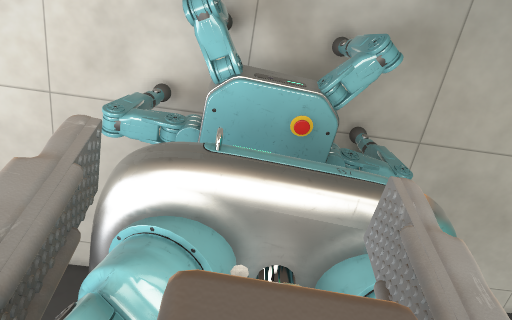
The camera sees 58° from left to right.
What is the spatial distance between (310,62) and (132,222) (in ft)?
2.438

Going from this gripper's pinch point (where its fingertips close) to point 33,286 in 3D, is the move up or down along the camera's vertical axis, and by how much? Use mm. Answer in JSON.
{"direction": "down", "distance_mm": 22}

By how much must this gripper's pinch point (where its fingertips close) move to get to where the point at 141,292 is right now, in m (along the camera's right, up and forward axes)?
(-0.115, -0.131, 0.328)

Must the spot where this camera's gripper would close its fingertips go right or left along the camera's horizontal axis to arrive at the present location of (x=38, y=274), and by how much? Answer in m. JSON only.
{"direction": "left", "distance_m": 0.047}

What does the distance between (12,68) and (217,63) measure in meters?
0.594

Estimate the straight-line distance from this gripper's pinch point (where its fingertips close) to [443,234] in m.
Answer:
0.065

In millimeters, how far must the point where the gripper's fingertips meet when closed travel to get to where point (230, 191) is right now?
395

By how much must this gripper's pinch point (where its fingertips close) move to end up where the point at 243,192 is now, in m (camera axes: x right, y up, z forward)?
(-0.010, -0.031, 0.394)

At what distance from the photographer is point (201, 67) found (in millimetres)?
1177

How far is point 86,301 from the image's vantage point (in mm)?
438

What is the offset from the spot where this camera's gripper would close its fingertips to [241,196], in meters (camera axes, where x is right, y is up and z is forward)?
(-0.013, -0.036, 0.396)

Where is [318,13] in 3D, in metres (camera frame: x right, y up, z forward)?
(0.149, 0.349, 1.109)

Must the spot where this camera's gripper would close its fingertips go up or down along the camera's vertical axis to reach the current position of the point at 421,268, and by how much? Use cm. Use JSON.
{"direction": "down", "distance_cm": 2.0}

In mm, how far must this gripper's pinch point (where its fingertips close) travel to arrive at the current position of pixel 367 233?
49

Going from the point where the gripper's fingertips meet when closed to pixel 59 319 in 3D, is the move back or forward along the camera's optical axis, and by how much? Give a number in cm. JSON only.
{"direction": "forward", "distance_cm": 26.9}

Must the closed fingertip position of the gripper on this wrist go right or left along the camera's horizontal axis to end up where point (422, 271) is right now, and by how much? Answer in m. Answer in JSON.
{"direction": "right", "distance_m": 0.047}

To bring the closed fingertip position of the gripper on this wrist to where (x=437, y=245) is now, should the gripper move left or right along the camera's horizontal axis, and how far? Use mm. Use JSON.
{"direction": "right", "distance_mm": 53}

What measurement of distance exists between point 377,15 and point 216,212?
2.512 feet

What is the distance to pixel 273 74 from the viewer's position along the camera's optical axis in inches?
38.20

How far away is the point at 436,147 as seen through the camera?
1293 mm
